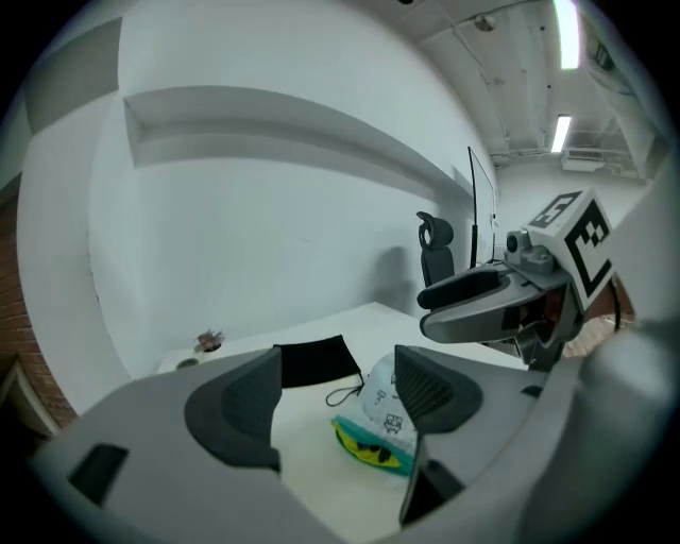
Checking: how far is point (360, 367) from my camera right now?
=> 33.3 cm
Which is the far one, point (274, 192) or point (458, 242)?
=> point (458, 242)
How far into the scene is point (338, 406), counting from the camera?
=> 23.5 cm
Need depth of point (363, 189) from the camera.
=> 70.2 cm
Camera distance of point (200, 326)?
=> 41.0 cm
camera to point (344, 213) distance pls
=> 66.2 cm
Q: distance between point (200, 326) and point (274, 192)?
=> 51.4 cm
